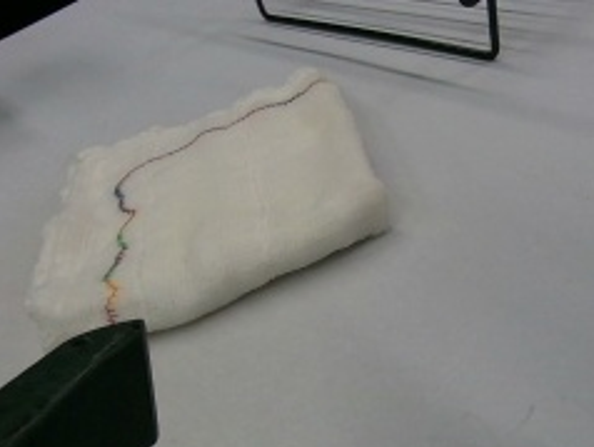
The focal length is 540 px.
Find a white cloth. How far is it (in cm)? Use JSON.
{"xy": [250, 191], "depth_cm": 21.6}
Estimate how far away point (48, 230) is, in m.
0.243
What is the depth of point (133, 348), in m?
0.084
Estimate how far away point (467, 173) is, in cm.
22.0
